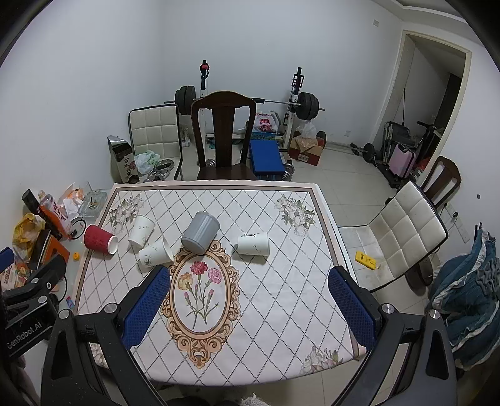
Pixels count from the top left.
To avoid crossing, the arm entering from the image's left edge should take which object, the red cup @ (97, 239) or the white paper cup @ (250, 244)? the red cup
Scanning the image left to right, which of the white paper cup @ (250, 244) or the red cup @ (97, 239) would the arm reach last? the white paper cup
